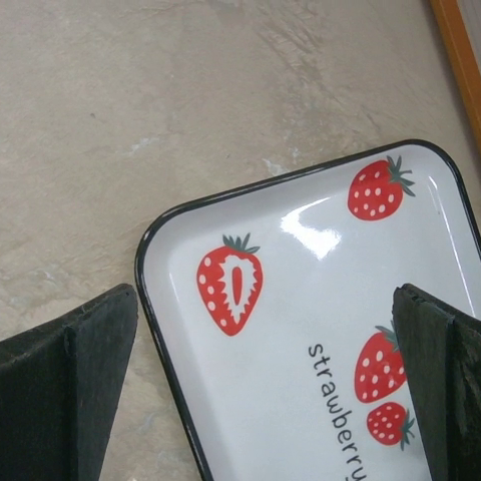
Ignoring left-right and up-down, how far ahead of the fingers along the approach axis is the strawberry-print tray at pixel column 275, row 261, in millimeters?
105 millimeters

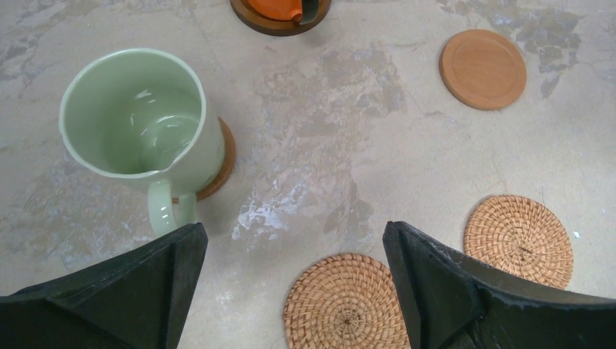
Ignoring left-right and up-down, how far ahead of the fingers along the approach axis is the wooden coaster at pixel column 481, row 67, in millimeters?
215 millimeters

